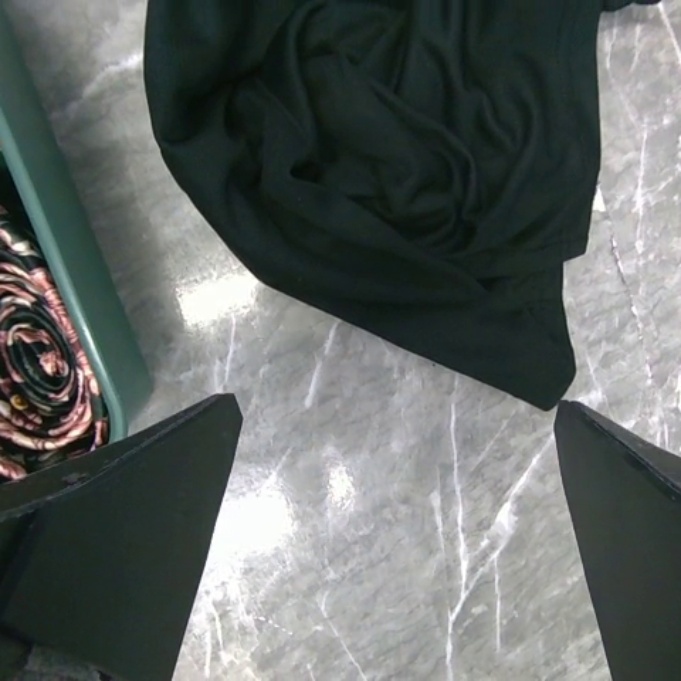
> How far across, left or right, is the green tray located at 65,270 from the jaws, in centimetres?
Probably 11.0 cm left.
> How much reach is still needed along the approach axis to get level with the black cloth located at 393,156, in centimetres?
It's 13.8 cm.
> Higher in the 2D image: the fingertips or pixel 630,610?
In the 2D image, the fingertips appear higher than pixel 630,610.
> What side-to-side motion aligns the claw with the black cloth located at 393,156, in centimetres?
Looks like 0.7 cm left.
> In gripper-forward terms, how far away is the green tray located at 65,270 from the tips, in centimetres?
Approx. 5.1 cm.
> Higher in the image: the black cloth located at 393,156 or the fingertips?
In the image, the black cloth located at 393,156 appears higher than the fingertips.
